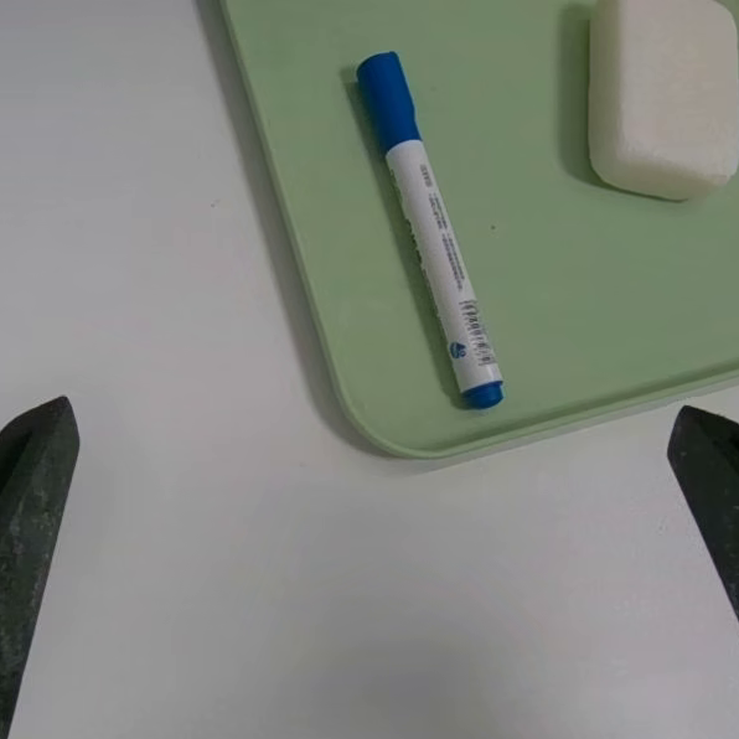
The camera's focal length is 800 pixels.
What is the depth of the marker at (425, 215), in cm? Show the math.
Real size: about 14.5 cm
Endpoints: (374, 55), (488, 407)
Apparent size = sqrt((488 - 374)^2 + (407 - 55)^2) = 370 px
Distance from the camera = focal length * real size / apparent size = 800 * 14.5 / 370 = 31.4 cm
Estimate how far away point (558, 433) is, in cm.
31.9
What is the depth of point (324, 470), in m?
0.295
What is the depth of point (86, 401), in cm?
28.0
